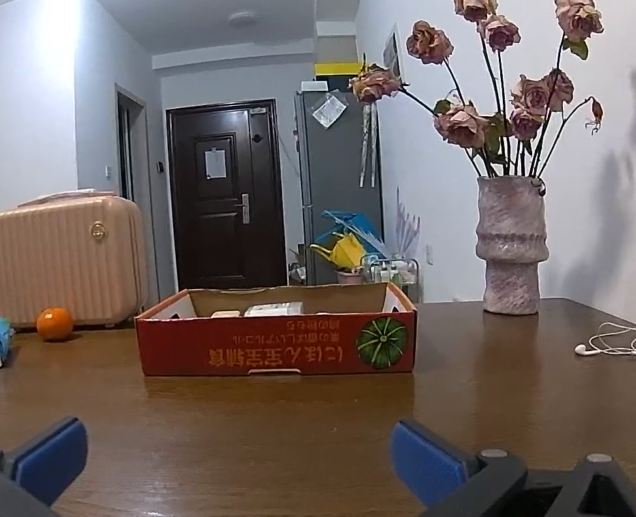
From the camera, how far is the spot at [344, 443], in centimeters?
Depth: 37.9 cm.
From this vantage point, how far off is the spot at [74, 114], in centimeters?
Maybe 277.9 cm.
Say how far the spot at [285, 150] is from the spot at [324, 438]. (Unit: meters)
My estimate is 4.831 m.
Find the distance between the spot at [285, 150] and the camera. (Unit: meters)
It's 5.034 m away.
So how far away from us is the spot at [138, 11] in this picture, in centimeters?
Estimated at 347.9 cm.
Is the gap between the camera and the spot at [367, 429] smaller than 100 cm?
yes
